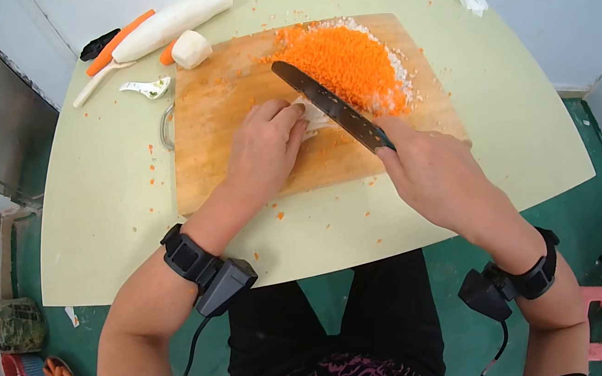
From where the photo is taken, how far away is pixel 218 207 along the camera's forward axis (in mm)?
270

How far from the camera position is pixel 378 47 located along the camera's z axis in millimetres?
338

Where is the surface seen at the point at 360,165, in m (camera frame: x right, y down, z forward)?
(0.068, -0.026, 0.319)

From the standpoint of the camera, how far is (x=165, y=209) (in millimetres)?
333

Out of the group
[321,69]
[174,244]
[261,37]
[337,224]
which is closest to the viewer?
[174,244]

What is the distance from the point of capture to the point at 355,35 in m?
0.347

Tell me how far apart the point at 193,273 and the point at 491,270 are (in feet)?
0.958

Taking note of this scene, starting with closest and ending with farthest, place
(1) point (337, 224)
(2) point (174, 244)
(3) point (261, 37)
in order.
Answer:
1. (2) point (174, 244)
2. (1) point (337, 224)
3. (3) point (261, 37)

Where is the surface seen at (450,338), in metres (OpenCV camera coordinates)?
(0.604, 0.591, 0.895)

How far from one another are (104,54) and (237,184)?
449 mm

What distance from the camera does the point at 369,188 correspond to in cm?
32.6

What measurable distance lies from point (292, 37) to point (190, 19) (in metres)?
0.201

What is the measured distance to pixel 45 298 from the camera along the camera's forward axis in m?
0.290

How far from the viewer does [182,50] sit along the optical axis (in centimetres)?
34.7

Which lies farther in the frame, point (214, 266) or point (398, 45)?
point (398, 45)

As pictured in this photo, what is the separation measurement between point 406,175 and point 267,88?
9.21 inches

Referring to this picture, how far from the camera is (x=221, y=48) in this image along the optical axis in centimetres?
40.0

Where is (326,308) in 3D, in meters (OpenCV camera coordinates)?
(0.091, 0.420, 0.926)

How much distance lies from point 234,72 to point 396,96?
22.7 centimetres

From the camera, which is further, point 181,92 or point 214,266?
point 181,92

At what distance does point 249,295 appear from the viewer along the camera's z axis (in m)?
0.499

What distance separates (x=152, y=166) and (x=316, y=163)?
0.737ft

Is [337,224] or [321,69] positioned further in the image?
[321,69]
